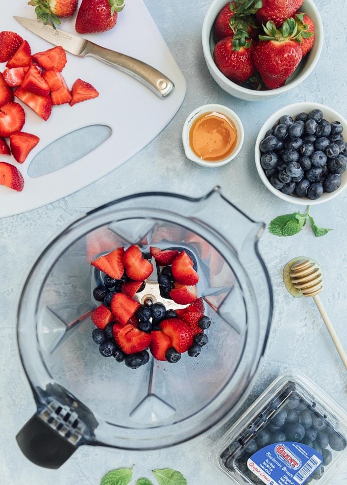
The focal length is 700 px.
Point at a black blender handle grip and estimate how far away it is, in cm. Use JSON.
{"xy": [44, 444], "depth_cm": 61.3}
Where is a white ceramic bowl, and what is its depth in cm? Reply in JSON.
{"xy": [192, 120], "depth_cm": 70.1}
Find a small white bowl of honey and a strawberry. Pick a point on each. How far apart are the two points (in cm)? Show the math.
Small white bowl of honey: pixel (212, 135), depth ≈ 70.9 cm
Strawberry: pixel (234, 60), depth ≈ 66.5 cm
Gap across the image ≈ 6.7 cm
Depth gap = 70.9 − 66.5 = 4.4 cm
Distance = √(gap across the image² + depth gap²) = √(6.7² + 4.4²) = 8.0 cm
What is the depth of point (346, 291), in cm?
73.5
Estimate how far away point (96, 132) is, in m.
0.723
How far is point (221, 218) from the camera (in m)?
0.649
